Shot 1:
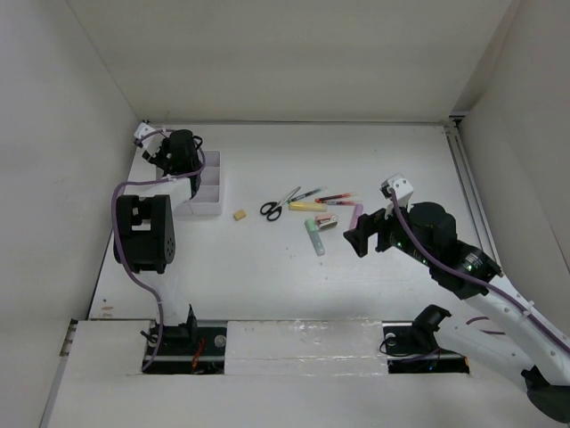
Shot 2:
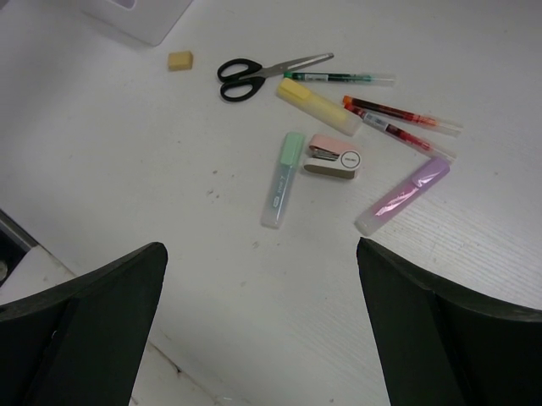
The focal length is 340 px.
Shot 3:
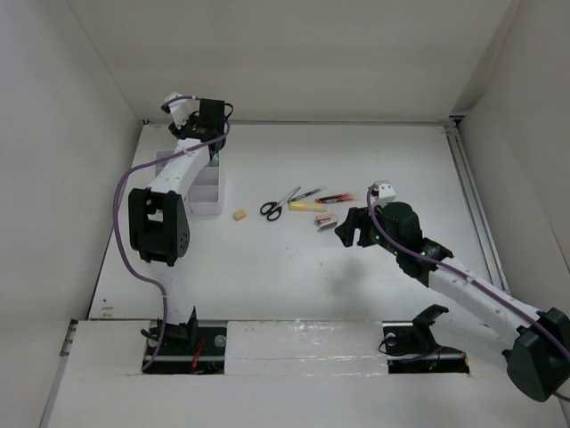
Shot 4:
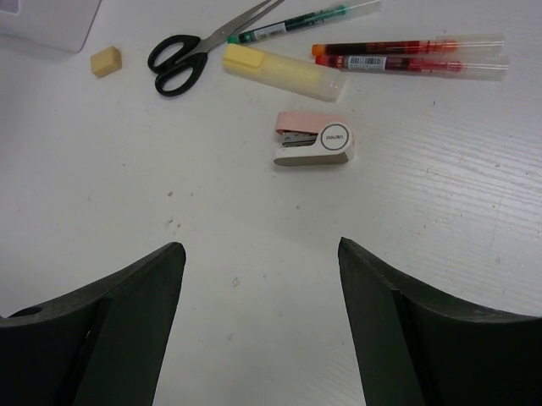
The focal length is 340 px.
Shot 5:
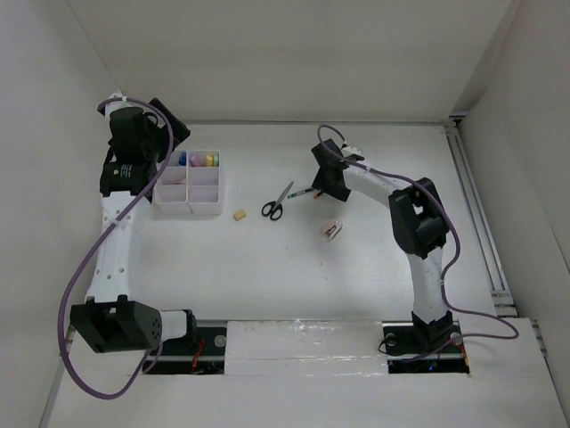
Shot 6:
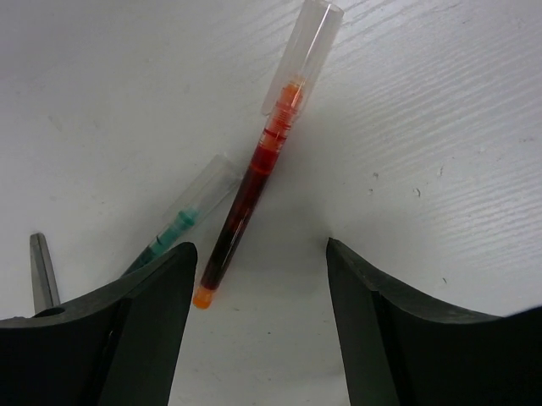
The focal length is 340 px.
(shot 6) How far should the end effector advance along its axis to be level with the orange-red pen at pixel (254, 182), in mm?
17mm

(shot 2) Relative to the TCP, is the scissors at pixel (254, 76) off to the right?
nope

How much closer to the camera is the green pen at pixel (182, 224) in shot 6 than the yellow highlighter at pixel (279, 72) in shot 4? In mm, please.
132mm

